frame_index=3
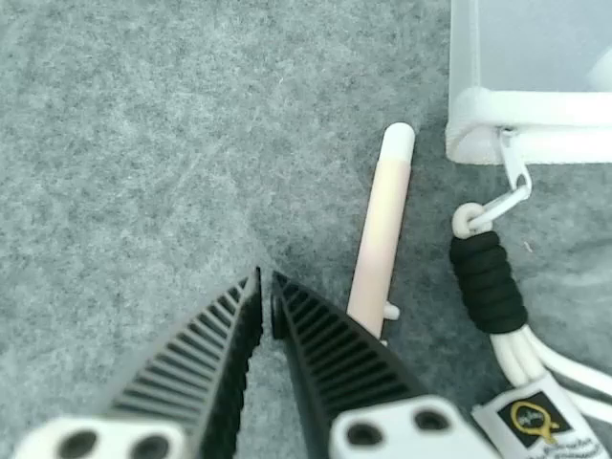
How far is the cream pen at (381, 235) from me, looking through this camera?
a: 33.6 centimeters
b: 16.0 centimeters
b

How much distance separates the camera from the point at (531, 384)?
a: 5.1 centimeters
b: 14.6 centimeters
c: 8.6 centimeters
b

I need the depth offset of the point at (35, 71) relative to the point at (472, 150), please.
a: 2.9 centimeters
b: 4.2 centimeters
a

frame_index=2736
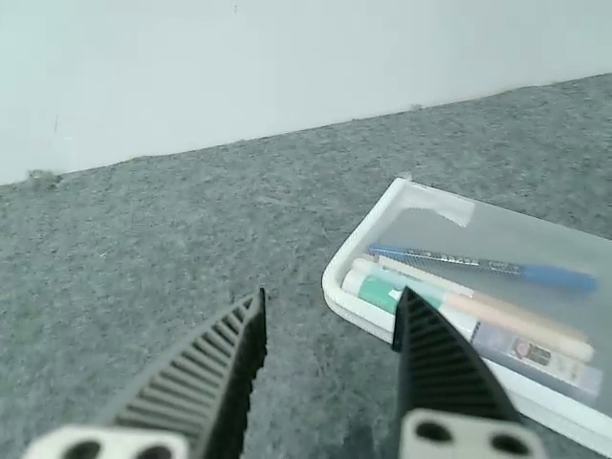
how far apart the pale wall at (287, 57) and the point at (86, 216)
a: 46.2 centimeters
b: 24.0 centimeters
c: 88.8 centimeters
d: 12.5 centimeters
b

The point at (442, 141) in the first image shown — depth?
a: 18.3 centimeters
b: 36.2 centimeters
a

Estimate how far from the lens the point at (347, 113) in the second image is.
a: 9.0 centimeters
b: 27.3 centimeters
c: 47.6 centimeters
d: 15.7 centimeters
c

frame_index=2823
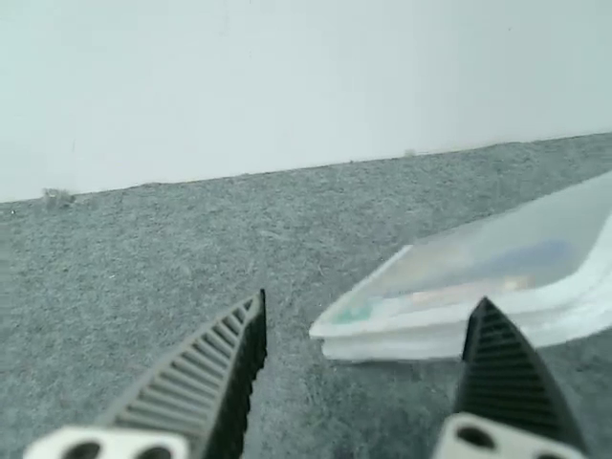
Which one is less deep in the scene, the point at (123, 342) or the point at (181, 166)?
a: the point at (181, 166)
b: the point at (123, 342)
b

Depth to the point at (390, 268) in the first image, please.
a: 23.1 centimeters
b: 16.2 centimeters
b

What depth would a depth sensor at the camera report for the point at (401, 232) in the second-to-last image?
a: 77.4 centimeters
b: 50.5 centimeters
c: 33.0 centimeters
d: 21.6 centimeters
c

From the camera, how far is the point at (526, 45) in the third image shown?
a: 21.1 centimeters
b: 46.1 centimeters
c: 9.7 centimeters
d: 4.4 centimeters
b

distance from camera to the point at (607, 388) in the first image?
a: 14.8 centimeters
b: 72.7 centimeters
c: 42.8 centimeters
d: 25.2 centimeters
a

